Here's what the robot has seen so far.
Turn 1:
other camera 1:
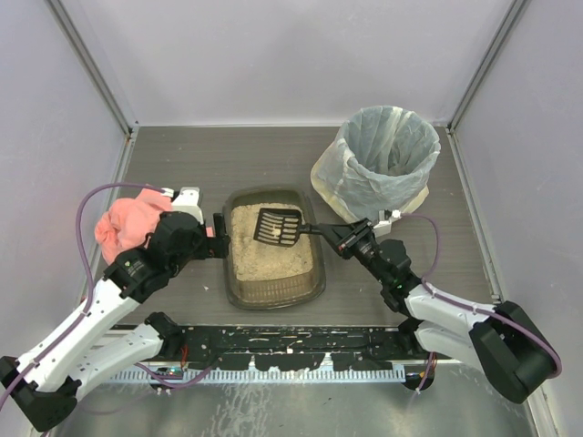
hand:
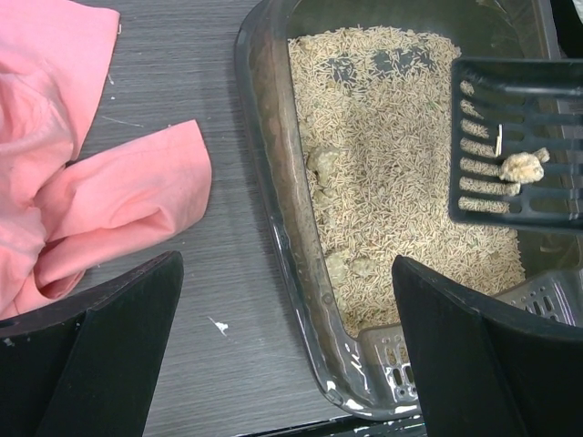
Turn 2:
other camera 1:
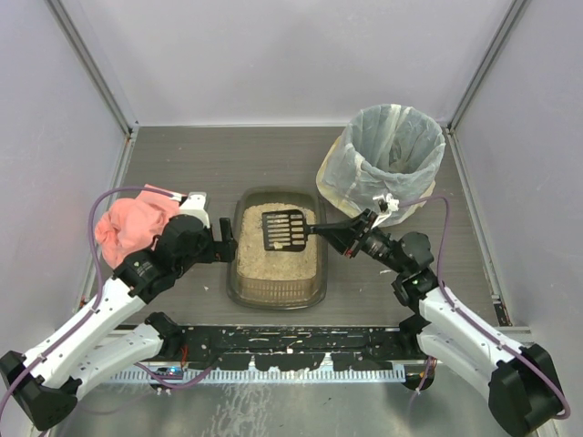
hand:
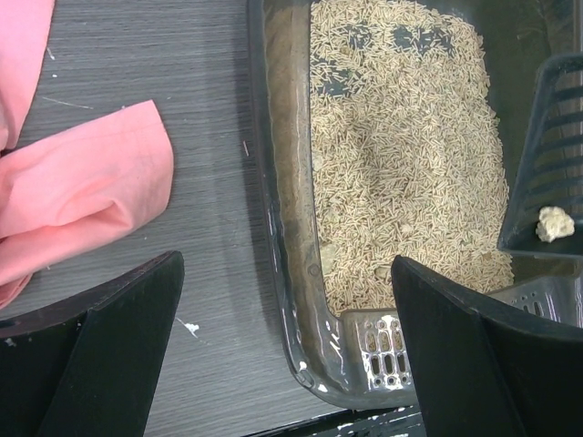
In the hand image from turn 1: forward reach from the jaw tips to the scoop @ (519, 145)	85 mm
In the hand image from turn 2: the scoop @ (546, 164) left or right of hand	right
